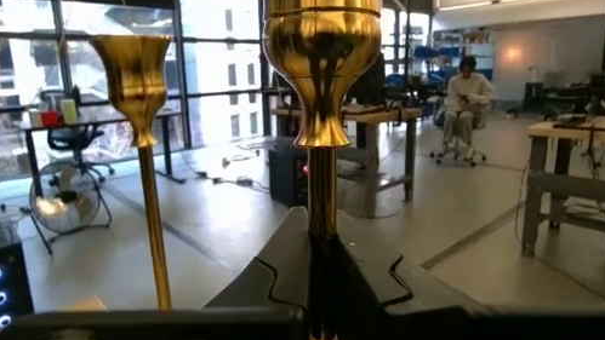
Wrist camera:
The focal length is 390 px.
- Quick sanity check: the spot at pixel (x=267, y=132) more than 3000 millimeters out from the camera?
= Yes
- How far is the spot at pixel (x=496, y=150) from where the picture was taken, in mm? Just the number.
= 5008
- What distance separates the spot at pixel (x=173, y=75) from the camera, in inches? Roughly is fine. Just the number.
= 205
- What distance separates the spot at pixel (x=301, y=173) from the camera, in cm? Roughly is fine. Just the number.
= 341
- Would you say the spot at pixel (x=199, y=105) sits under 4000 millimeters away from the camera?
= No
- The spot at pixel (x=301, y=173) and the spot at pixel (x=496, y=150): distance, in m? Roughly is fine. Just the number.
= 2.93
